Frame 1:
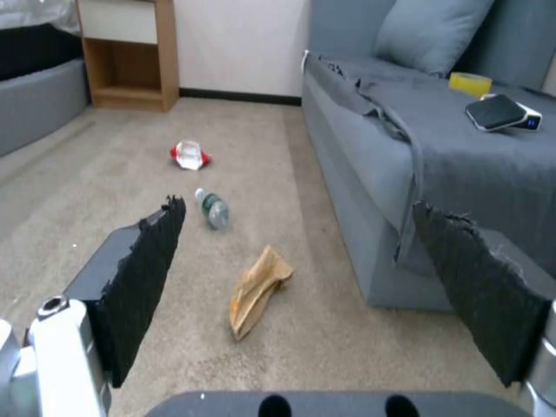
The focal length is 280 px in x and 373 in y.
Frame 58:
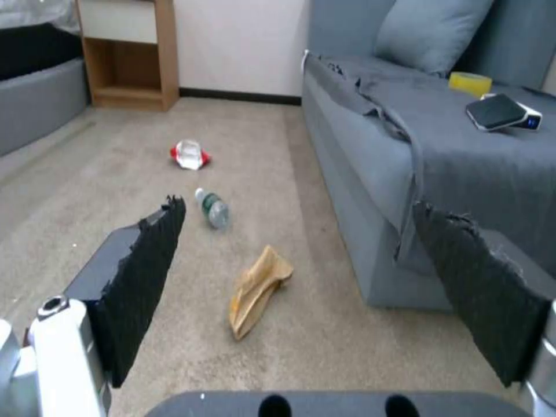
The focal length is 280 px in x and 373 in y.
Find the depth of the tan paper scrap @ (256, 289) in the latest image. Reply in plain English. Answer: The distance from the camera to the tan paper scrap @ (256, 289) in the latest image is 61.0 centimeters.
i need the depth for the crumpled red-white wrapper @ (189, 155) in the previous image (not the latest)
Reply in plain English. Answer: Seen from the camera, the crumpled red-white wrapper @ (189, 155) in the previous image (not the latest) lies at a depth of 110.6 centimeters.
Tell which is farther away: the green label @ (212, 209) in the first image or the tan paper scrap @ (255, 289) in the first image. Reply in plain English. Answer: Between the green label @ (212, 209) in the first image and the tan paper scrap @ (255, 289) in the first image, the one lying at greater depth is the green label.
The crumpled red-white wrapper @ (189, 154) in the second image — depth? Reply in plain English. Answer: The distance from the camera to the crumpled red-white wrapper @ (189, 154) in the second image is 110.6 centimeters.
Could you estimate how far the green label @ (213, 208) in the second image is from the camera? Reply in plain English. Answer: From the look of it, the green label @ (213, 208) in the second image is 80.2 centimeters from the camera.
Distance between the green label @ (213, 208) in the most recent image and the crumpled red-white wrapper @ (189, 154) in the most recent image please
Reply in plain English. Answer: Between the green label @ (213, 208) in the most recent image and the crumpled red-white wrapper @ (189, 154) in the most recent image, the distance is 38.1 centimeters.
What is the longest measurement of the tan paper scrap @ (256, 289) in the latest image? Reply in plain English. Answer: Tip to tip, the tan paper scrap @ (256, 289) in the latest image measures about 17.9 centimeters.
